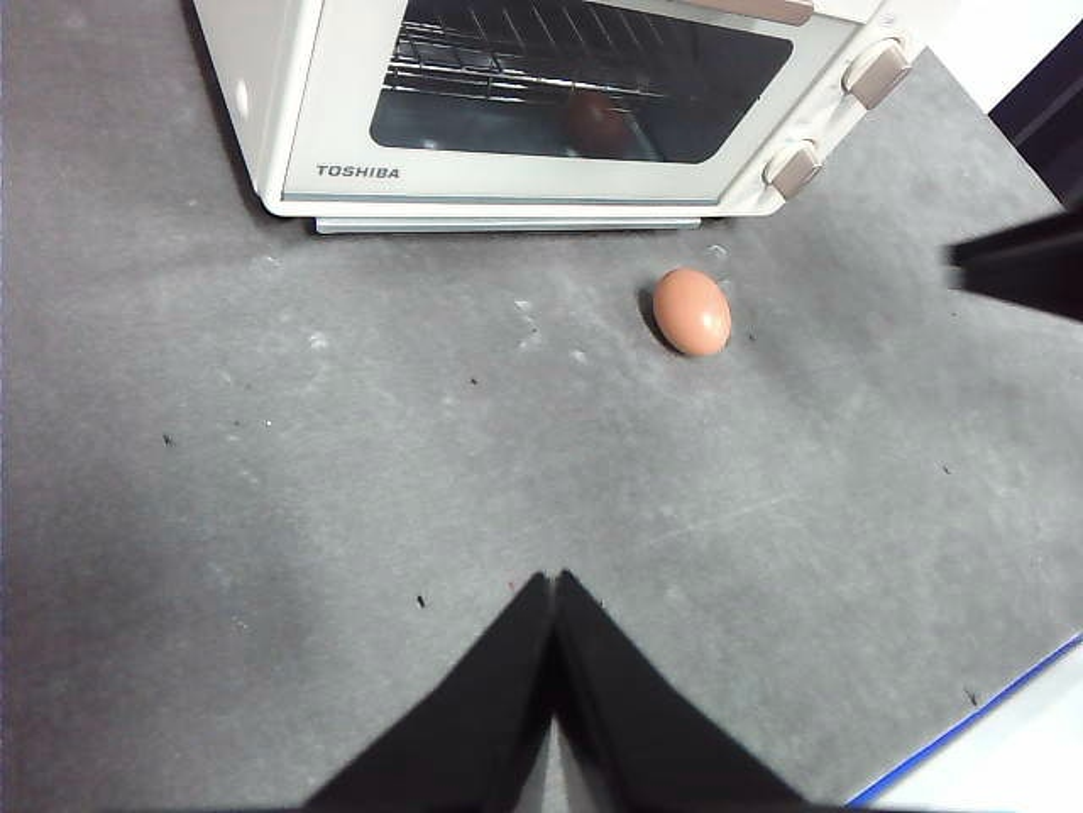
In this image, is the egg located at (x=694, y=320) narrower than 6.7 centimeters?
Yes
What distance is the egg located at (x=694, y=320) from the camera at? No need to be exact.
Approximately 47 centimeters
